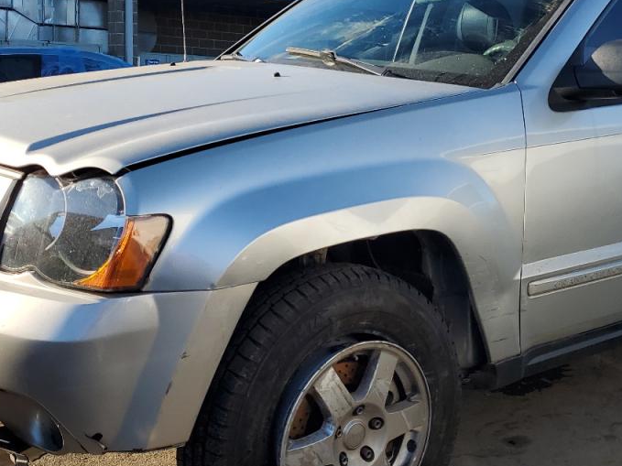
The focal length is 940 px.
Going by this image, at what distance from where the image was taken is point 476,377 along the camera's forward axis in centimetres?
310

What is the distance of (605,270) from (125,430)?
5.80 feet

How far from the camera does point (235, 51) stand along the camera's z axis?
419 centimetres

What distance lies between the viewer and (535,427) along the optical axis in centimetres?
370

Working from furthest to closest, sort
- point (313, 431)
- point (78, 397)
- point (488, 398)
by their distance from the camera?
point (488, 398), point (313, 431), point (78, 397)

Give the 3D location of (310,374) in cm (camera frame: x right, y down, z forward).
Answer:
(0, 38, 252)

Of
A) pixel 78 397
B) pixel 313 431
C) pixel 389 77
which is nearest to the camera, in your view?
pixel 78 397

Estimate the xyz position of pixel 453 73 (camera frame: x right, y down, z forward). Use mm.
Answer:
(482, -538, 3120)

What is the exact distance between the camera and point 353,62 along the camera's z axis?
340 centimetres

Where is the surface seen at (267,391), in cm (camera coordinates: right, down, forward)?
(-11, 41, 244)

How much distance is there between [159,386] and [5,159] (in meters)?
0.74

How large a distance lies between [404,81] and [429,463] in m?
1.24

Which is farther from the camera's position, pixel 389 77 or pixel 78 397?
pixel 389 77

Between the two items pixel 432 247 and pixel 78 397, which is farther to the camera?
pixel 432 247

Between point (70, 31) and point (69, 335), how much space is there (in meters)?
18.4

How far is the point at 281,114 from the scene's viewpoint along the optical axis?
261 centimetres

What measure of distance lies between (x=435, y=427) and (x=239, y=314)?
2.71 feet

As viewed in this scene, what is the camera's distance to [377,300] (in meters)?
2.60

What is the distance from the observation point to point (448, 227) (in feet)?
8.98

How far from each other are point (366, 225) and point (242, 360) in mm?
498

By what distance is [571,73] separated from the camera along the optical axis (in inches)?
121

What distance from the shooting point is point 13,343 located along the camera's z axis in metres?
2.22

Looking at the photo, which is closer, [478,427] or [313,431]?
[313,431]
